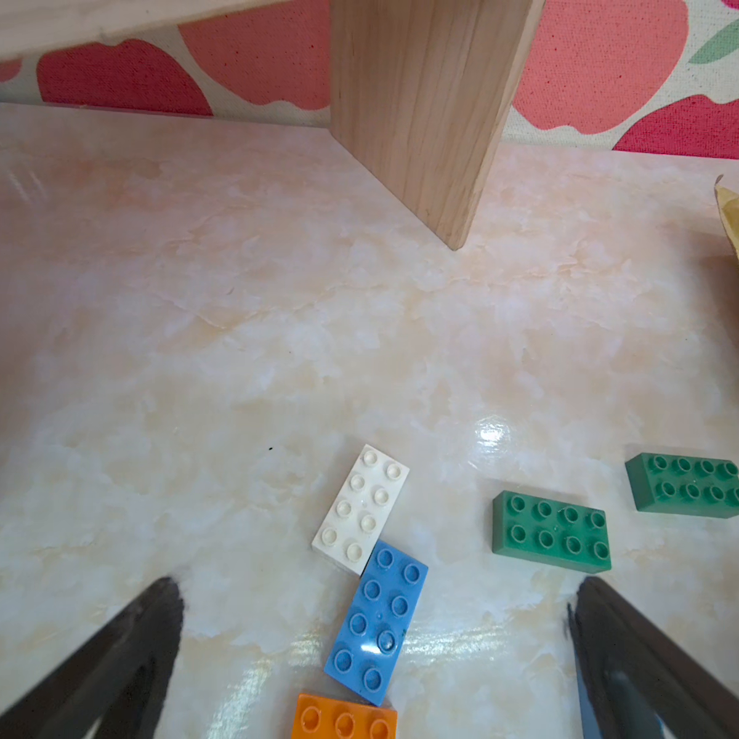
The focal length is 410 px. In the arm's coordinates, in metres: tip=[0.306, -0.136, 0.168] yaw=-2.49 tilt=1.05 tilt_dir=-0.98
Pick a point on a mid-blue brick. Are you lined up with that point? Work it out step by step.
Mid-blue brick: pixel (370, 640)
Going straight down, the gripper lands at: (354, 624)
Offset right in the picture ≈ 0.008 m
Offset up in the picture ≈ -0.006 m
Picture right, in the arm's axes = (cos(yaw), sin(yaw)) = (cos(-2.49), sin(-2.49)) = (-0.795, -0.606)
Picture up, in the arm's axes = (-sin(yaw), cos(yaw)) = (0.606, -0.795)
Move = offset right × picture right + offset up × picture up = 0.008 × (-0.795, -0.606) + (-0.006) × (0.606, -0.795) = (-0.010, 0.000) m
Goal = tip + move = (0.306, -0.136) + (-0.010, 0.000) = (0.296, -0.136) m
Distance to move = √((-0.010)² + 0.000²) = 0.010 m
Lined up (within 0.02 m)? 0.010 < 0.02, so yes
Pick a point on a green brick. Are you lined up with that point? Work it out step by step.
Green brick: pixel (542, 529)
Going straight down, the gripper lands at: (354, 624)
Offset right in the picture ≈ 0.110 m
Offset up in the picture ≈ 0.046 m
Picture right, in the arm's axes = (cos(yaw), sin(yaw)) = (cos(-2.49), sin(-2.49)) = (-0.795, -0.606)
Picture up, in the arm's axes = (-sin(yaw), cos(yaw)) = (0.606, -0.795)
Move = offset right × picture right + offset up × picture up = 0.110 × (-0.795, -0.606) + 0.046 × (0.606, -0.795) = (-0.060, -0.103) m
Goal = tip + move = (0.306, -0.136) + (-0.060, -0.103) = (0.246, -0.239) m
Distance to move = √((-0.060)² + (-0.103)²) = 0.119 m
Lined up (within 0.02 m)? 0.119 ≥ 0.02, so no
